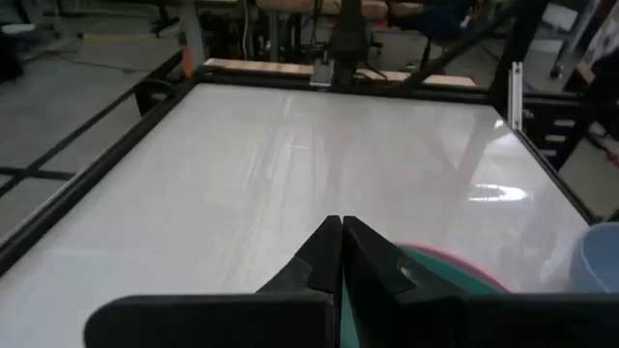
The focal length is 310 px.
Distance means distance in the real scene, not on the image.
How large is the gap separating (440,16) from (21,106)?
325.2 centimetres

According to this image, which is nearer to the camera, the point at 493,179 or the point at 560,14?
the point at 493,179

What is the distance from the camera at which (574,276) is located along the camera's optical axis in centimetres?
32.5

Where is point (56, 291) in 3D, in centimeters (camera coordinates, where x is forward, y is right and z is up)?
(33.1, -27.5, -12.3)

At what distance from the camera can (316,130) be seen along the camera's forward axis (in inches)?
24.31

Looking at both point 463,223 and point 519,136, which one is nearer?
point 463,223

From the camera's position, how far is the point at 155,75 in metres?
2.952

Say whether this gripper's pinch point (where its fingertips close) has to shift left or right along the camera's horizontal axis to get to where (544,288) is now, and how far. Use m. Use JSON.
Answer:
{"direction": "right", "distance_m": 0.254}

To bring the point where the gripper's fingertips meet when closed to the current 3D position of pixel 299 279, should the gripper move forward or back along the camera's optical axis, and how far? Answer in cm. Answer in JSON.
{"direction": "back", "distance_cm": 4.6}

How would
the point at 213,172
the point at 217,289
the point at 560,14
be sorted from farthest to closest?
1. the point at 560,14
2. the point at 213,172
3. the point at 217,289

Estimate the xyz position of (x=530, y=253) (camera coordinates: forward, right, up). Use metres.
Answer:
(0.392, 0.276, -0.098)

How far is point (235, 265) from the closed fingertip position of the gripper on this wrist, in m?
0.289

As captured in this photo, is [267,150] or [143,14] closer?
[267,150]

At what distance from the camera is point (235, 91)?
0.754 metres

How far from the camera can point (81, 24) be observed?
4197 millimetres

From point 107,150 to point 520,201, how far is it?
2.178 feet

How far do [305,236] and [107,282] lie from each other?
229 mm

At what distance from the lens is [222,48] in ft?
8.422

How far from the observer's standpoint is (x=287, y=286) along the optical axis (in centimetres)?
6.0

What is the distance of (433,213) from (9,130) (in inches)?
111.09

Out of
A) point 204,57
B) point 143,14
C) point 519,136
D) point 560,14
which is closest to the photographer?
point 519,136

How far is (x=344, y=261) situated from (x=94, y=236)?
42.0 centimetres

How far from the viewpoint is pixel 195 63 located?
2239 mm

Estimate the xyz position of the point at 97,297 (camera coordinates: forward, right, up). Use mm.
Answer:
(328, -229, -128)

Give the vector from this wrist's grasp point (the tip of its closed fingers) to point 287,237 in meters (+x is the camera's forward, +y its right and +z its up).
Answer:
(0.295, -0.042, -0.059)

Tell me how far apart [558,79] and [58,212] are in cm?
407.0

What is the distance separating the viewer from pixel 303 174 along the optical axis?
50.7 centimetres
